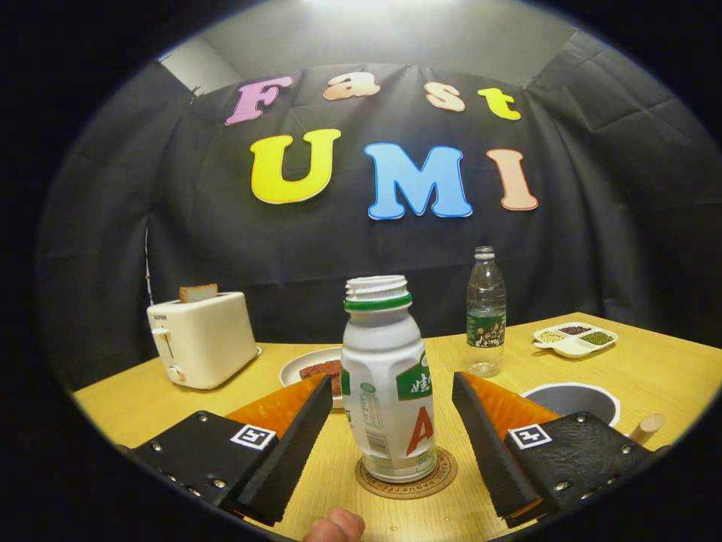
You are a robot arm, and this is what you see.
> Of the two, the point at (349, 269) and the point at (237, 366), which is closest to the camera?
point at (237, 366)
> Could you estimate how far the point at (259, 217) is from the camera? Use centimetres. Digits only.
69.2
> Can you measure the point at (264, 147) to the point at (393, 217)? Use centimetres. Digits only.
53.7
